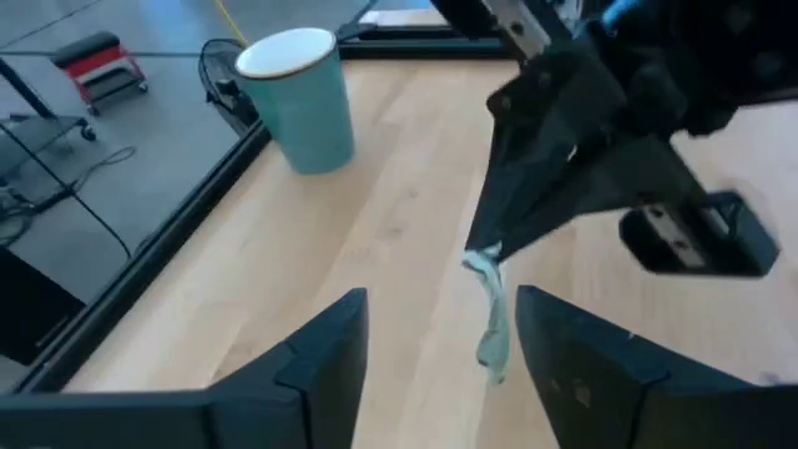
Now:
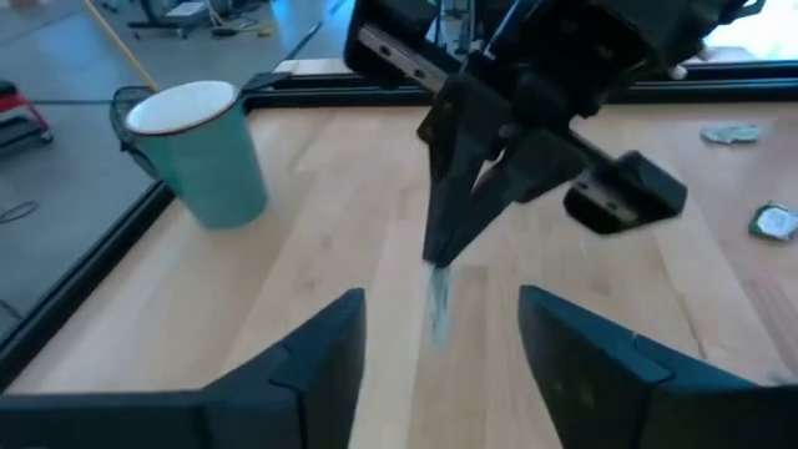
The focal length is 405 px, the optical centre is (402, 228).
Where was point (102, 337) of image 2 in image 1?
[210, 264]
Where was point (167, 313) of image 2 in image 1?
[264, 248]
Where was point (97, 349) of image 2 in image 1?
[206, 274]
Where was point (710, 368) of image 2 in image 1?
on the gripper
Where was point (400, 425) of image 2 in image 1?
[481, 371]
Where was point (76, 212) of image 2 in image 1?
[168, 157]
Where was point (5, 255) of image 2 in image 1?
[112, 192]
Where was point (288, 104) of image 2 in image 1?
[374, 55]
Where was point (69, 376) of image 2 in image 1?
[184, 294]
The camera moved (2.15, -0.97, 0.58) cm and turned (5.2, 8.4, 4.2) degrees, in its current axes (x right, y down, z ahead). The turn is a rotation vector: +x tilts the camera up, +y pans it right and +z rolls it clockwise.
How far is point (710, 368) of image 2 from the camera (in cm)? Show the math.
Same point in image 1: it moves with the camera, so can't triangulate
Estimated depth ≈ 6.3 cm
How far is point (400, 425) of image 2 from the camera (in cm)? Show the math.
Same point in image 1: (481, 371)
Lens distortion: small
Without the rotation = (481, 371) rotated by (-5.2, -8.4, -4.2) degrees = (434, 406)
Shift in x = 434 − 400 = 34 px
Pixels from centre = 434 − 402 = 32 px
Depth = (focal length × move right − pixels from centre × move ahead) ÷ shift = (405 × 2.15 − 32 × 0.58) ÷ 34 = (870.75 − 18.56) ÷ 34 = 852.19 ÷ 34 = 25.1 cm
